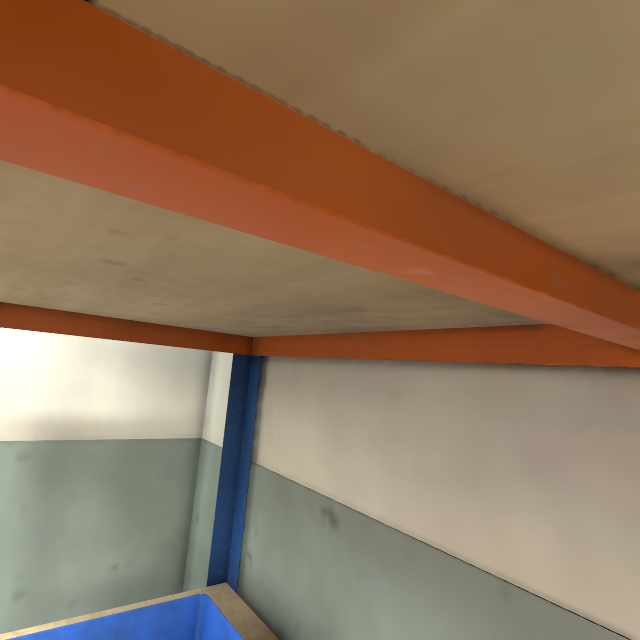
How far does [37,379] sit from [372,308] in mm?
675

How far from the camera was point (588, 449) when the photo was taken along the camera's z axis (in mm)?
316

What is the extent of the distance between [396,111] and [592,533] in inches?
13.59

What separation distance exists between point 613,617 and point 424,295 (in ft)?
0.845

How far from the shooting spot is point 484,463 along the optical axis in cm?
38.0

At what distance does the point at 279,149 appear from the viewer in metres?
0.090

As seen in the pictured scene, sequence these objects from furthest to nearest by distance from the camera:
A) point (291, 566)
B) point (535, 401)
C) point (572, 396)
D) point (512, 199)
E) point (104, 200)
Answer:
point (291, 566)
point (535, 401)
point (572, 396)
point (104, 200)
point (512, 199)

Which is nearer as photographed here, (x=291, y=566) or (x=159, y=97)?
(x=159, y=97)

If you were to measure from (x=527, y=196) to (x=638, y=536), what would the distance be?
11.31 inches

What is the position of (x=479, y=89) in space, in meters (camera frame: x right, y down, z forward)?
(0.031, -0.045, 0.082)

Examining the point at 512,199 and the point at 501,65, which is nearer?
the point at 501,65

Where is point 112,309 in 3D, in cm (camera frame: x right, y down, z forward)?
(-25.7, -1.3, 52.0)

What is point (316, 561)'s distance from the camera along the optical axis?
1.779 ft

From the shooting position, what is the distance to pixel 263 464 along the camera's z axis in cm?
68.6

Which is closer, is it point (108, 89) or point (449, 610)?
point (108, 89)

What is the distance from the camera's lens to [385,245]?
0.116m

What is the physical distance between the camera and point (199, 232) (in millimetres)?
187

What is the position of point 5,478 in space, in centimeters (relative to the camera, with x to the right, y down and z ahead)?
(-52.4, 26.4, 70.1)

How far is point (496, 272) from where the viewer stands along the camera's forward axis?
13.7 cm

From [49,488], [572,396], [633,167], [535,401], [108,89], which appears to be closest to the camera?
[108,89]

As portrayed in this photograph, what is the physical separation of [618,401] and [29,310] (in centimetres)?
66.5

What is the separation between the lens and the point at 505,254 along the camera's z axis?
5.55 inches

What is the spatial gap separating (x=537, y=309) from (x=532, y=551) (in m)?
0.255
